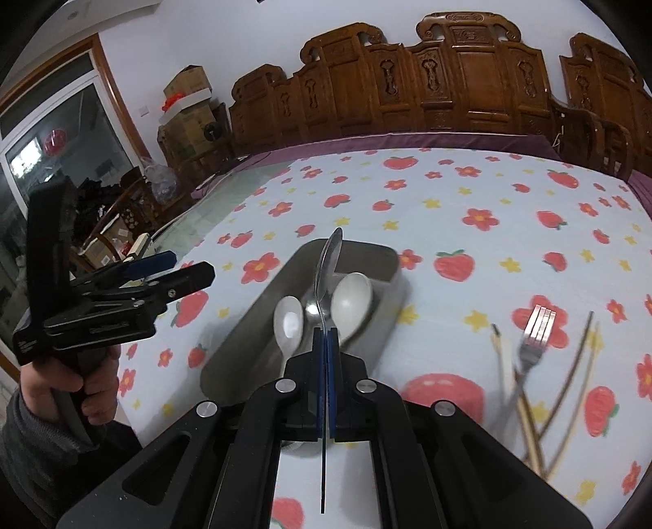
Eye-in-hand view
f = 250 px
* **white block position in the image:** No white block in view
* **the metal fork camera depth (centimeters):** 15.8
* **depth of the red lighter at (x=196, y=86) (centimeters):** No red lighter visible
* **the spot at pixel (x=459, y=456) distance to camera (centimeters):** 4.4
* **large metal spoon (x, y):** (x=328, y=261)
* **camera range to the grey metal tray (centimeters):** 24.7
